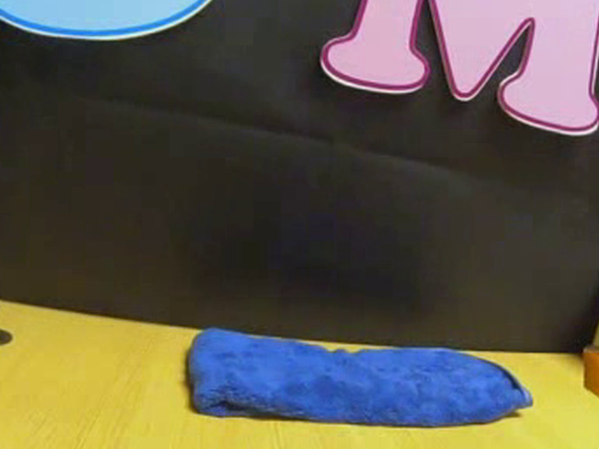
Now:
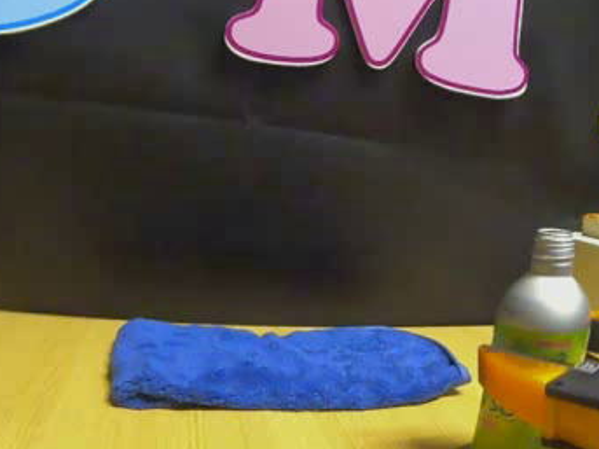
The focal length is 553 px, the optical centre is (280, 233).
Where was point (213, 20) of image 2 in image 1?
[310, 42]
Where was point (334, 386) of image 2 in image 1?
[407, 403]
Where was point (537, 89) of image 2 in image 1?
out of view
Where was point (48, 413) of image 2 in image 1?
[131, 416]
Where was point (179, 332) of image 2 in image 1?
[254, 344]
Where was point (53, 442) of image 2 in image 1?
[140, 446]
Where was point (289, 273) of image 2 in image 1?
[361, 292]
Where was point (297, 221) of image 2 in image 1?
[375, 242]
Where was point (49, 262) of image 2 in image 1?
[128, 268]
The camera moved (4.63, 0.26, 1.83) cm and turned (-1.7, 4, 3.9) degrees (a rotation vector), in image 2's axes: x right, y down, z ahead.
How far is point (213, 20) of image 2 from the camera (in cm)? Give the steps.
Match in image 1: (310, 42)
Lens distortion: too large to triangulate
Depth ≈ 52.9 cm
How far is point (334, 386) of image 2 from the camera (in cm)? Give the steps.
Match in image 1: (407, 403)
Lens distortion: too large to triangulate
Depth ≈ 47.5 cm
